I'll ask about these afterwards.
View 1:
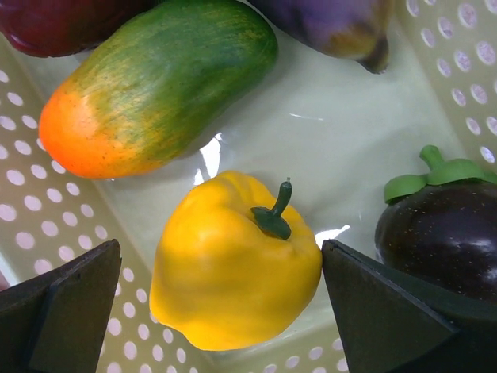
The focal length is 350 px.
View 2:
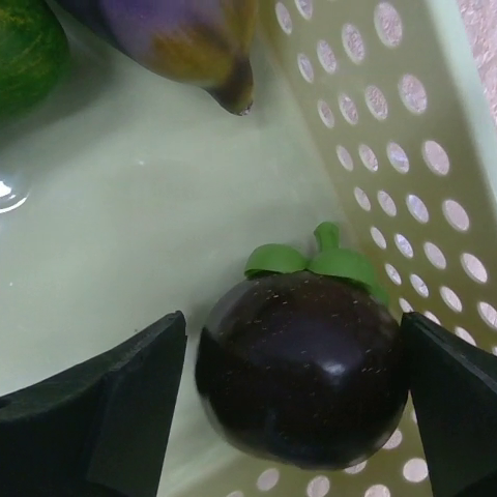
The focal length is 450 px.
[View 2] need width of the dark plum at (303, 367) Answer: 6 cm.
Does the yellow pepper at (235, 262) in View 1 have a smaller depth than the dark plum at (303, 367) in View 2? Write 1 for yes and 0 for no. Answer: 0
